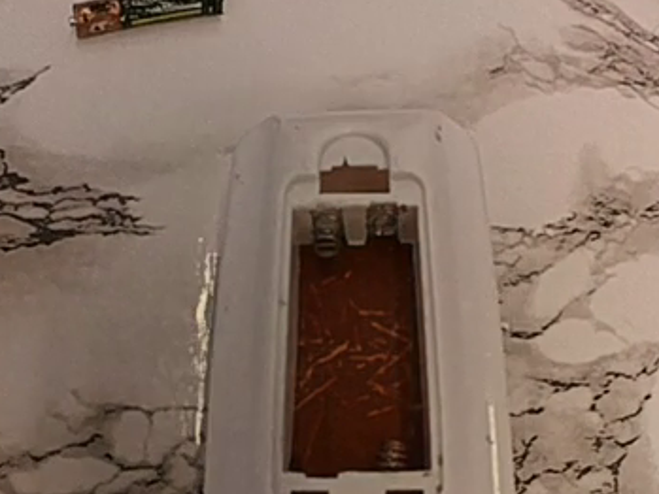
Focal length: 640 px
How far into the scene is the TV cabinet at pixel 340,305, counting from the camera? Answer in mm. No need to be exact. I don't see the TV cabinet anywhere in the frame.
Along the viewing direction, how far away is point 93,8? Answer in mm. No need to be exact. Maybe 160 mm.
